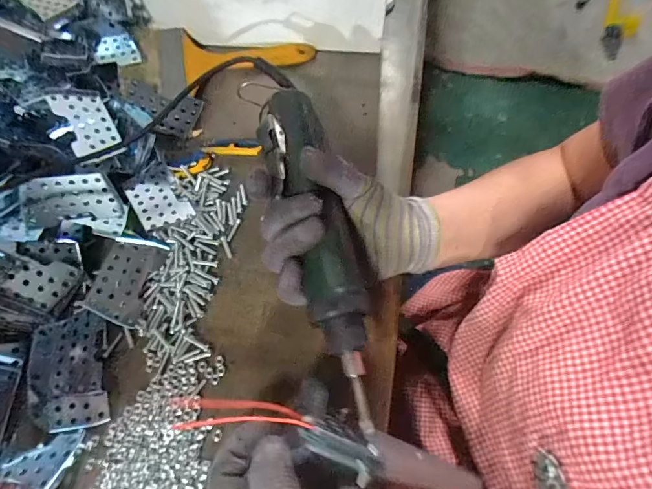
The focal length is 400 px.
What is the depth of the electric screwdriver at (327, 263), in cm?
27.6
